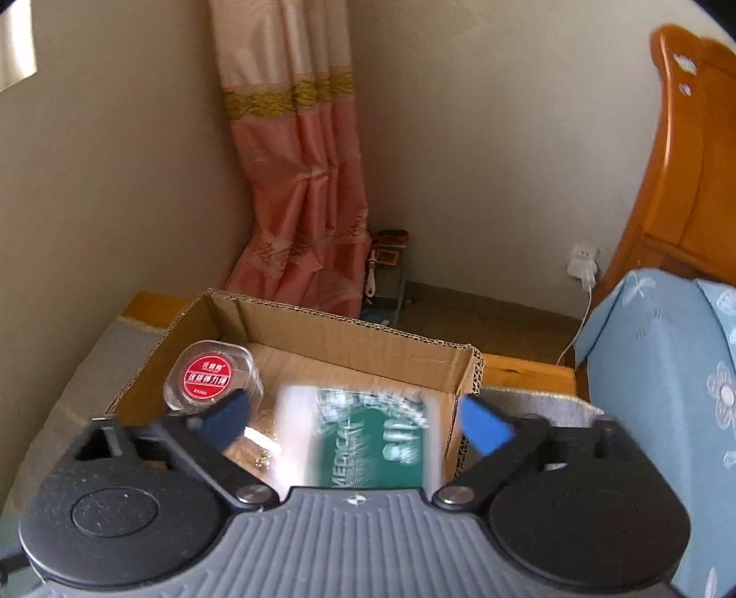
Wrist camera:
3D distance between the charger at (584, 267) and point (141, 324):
1038 millimeters
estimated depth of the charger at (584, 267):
818 millimeters
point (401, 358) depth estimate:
274 millimeters
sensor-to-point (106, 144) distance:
345 millimeters
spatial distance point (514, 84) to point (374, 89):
344 millimeters
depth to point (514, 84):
596 millimeters
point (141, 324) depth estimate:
371 millimeters
